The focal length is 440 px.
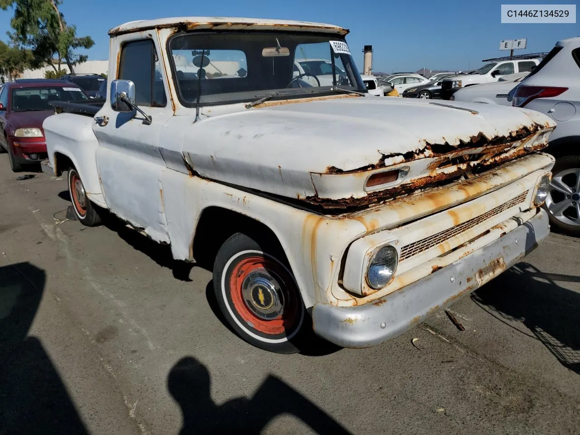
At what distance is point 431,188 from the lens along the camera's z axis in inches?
95.0

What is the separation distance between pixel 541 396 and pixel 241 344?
5.86ft

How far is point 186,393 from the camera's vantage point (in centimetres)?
249

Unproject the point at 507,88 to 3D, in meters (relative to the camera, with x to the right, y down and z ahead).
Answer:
(3.40, -2.02, 6.81)

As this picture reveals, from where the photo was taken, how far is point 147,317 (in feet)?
10.8

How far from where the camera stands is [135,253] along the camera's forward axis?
14.7 feet

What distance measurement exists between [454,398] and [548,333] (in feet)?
3.32

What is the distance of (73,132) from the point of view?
4234mm

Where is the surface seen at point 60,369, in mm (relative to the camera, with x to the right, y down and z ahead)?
(-1435, 955, 2729)

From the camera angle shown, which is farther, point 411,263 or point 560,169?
point 560,169

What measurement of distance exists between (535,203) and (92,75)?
1957cm

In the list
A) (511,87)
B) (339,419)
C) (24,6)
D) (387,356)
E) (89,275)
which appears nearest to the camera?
(339,419)

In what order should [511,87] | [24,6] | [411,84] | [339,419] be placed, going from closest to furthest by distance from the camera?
1. [339,419]
2. [511,87]
3. [411,84]
4. [24,6]

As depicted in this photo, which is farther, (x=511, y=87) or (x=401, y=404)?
(x=511, y=87)

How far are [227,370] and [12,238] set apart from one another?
378cm

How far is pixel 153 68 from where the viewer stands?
3.21 metres

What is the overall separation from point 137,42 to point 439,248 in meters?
2.73

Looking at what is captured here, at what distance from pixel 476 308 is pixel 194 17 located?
2.97 meters

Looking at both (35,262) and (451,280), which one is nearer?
(451,280)

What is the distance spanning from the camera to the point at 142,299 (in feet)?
11.7

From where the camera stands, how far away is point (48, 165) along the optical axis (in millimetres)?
5289

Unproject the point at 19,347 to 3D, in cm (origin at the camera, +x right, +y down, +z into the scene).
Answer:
(-184, 89, 296)

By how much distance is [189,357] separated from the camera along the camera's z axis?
9.21ft
